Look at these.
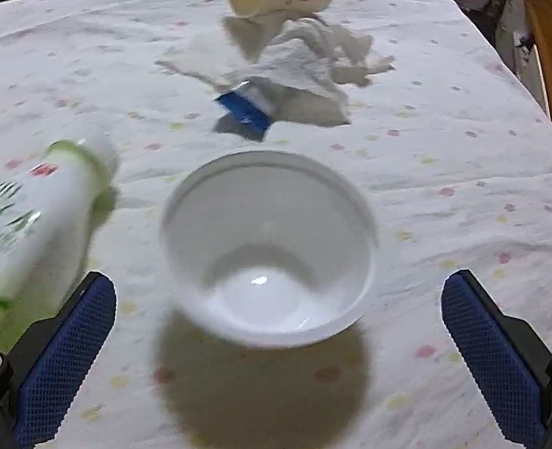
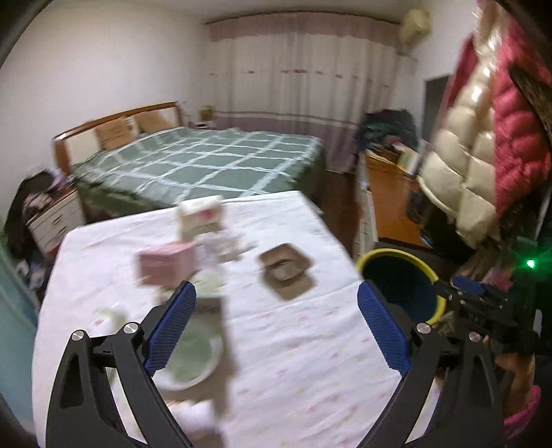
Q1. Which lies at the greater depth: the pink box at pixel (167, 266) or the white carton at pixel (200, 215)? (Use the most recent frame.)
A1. white carton

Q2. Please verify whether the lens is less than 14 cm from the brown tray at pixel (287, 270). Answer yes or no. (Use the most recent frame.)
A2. no

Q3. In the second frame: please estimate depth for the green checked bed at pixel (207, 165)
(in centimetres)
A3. 132.2

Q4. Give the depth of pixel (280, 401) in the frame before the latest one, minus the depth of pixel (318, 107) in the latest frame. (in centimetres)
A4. -246.1

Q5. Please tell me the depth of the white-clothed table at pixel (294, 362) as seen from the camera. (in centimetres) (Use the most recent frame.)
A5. 22.0

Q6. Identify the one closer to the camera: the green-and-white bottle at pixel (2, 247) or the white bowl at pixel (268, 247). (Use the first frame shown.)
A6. green-and-white bottle

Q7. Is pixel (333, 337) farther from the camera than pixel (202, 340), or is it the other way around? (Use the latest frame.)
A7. pixel (333, 337)

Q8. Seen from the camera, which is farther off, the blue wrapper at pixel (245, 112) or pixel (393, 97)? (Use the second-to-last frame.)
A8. pixel (393, 97)

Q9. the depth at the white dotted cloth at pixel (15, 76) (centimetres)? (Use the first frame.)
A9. 28.0

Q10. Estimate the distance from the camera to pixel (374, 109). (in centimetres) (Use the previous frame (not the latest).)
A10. 29.7

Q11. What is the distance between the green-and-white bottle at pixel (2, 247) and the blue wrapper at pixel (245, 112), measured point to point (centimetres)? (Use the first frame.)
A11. 17.9

